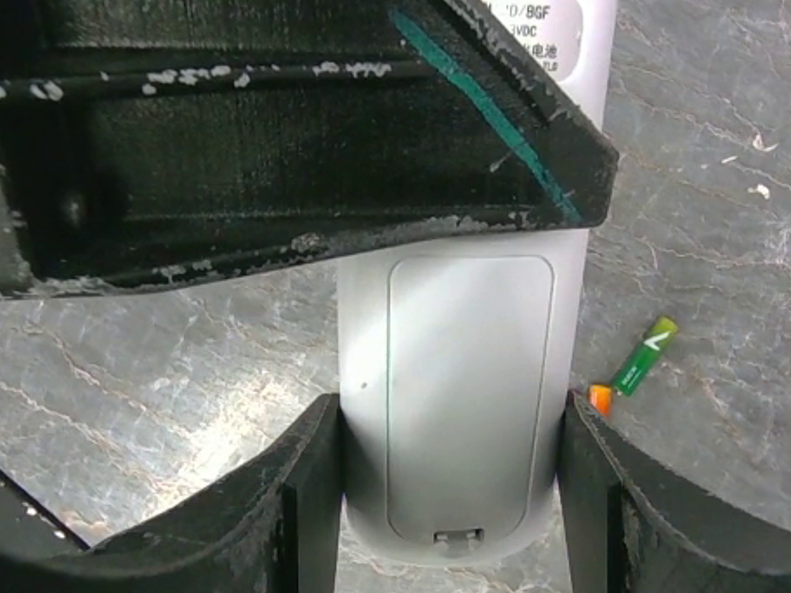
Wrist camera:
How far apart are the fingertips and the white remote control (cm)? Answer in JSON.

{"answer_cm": 3.6}

